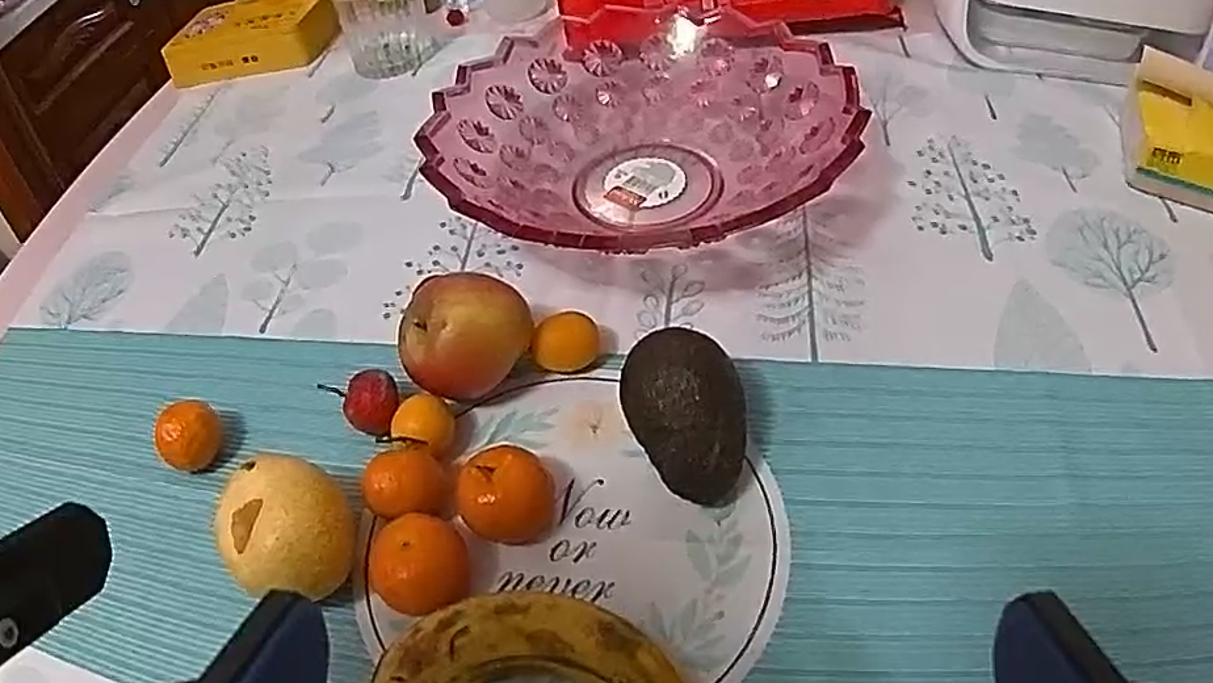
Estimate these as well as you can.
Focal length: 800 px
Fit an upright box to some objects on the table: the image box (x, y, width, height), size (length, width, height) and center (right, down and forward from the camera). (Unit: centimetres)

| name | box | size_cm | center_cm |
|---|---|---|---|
| yellow pear | [214, 453, 142, 147] | [6.5, 5.5, 5.8] | [-14.6, 9.1, 34.4] |
| orange tangerine | [366, 512, 104, 105] | [4.2, 4.0, 3.5] | [-8.1, 10.2, 34.0] |
| orange tangerine | [456, 444, 99, 100] | [4.1, 3.9, 3.8] | [-4.5, 7.4, 35.7] |
| avocado | [620, 327, 127, 179] | [7.0, 5.0, 5.3] | [3.8, 3.8, 36.7] |
| red apple | [398, 273, 135, 128] | [6.8, 4.3, 6.5] | [-7.0, 0.6, 40.3] |

